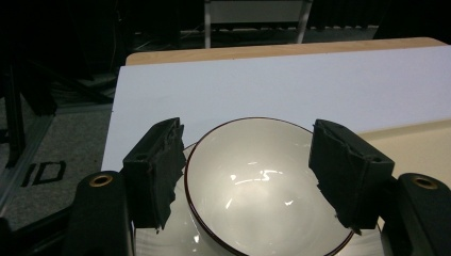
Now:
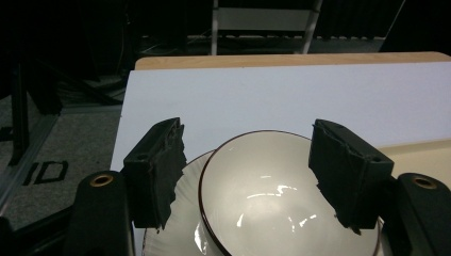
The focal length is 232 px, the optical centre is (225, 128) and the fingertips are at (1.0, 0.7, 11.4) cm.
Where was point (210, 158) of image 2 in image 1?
[196, 145]
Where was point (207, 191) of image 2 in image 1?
[194, 180]
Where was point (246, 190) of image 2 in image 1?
[234, 176]
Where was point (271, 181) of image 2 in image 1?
[260, 167]
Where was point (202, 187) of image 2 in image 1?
[188, 176]
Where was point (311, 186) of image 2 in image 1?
[299, 170]
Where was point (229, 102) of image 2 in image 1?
[220, 94]
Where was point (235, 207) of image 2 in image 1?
[222, 194]
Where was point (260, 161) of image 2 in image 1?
[247, 147]
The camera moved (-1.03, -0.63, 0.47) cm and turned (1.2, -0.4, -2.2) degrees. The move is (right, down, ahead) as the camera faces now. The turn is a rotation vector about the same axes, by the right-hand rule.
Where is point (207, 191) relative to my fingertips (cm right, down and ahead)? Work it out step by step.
Same point in image 1: (194, 180)
Lens distortion: small
Corrected for the turn = (194, 180) rotated by (-1.2, 0.4, 2.2) degrees = (193, 184)
Shift in x = 193 − 207 = -14 px
Pixels from centre = 193 − 225 = -32 px
Depth = (focal length × move right − pixels from centre × move ahead) / shift = (232 × (-1.03) − (-32) × 0.47) / (-14) = (-238.96 − (-15.04)) / (-14) = -223.92 / (-14) = 16.0 cm
Right of the camera = (x − centre x) × depth / focal length = (207 − 225) × 16.0 / 232 = -1.2 cm
Down from the camera = (y − centre y) × depth / focal length = (191 − 128) × 16.0 / 232 = 4.3 cm
From the fingertips = (right, down, depth) − fingertips = (-1.2, 4.3, 16.0) − (1.0, 0.7, 11.4) = (-2.2, 3.6, 4.6) cm
Between the fingers? no
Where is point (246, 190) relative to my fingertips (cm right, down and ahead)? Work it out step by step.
Same point in image 1: (234, 176)
Lens distortion: small
Corrected for the turn = (234, 176) rotated by (-1.2, 0.4, 2.2) degrees = (234, 181)
Shift in x = 234 − 246 = -12 px
Pixels from centre = 234 − 225 = 9 px
Depth = (focal length × move right − pixels from centre × move ahead) / shift = (232 × (-1.03) − 9 × 0.47) / (-12) = (-238.96 − 4.23) / (-12) = -243.19 / (-12) = 20.3 cm
Right of the camera = (x − centre x) × depth / focal length = (246 − 225) × 20.3 / 232 = 1.8 cm
Down from the camera = (y − centre y) × depth / focal length = (190 − 128) × 20.3 / 232 = 5.4 cm
From the fingertips = (right, down, depth) − fingertips = (1.8, 5.4, 20.3) − (1.0, 0.7, 11.4) = (0.8, 4.7, 8.9) cm
Between the fingers? no
